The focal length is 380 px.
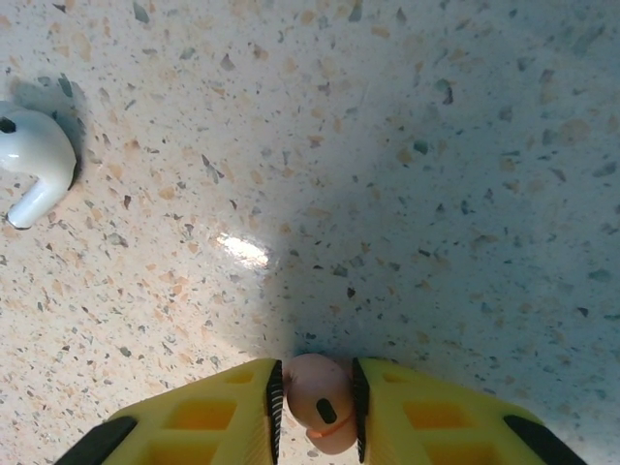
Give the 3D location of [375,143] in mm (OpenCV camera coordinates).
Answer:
(13, -18, 75)

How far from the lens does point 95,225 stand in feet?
0.326

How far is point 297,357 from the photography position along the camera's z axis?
93 mm

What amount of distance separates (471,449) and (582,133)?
2.21 inches

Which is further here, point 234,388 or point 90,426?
point 90,426

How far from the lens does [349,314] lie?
0.293 feet

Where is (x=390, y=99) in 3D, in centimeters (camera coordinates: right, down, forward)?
(1.5, -2.6, 7.1)

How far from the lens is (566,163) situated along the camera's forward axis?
0.068 m

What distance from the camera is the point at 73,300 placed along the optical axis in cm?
11.1

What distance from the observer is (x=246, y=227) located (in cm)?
8.8

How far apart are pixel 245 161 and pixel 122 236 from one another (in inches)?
1.64

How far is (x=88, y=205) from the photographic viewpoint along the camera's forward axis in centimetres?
9.8

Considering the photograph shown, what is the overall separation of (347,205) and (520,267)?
3.7 cm

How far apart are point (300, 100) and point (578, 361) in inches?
3.13

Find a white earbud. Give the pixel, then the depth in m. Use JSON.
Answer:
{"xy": [34, 160], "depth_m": 0.084}

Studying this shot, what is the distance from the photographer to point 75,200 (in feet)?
0.323

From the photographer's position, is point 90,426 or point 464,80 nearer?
point 464,80

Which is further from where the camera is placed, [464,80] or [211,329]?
[211,329]
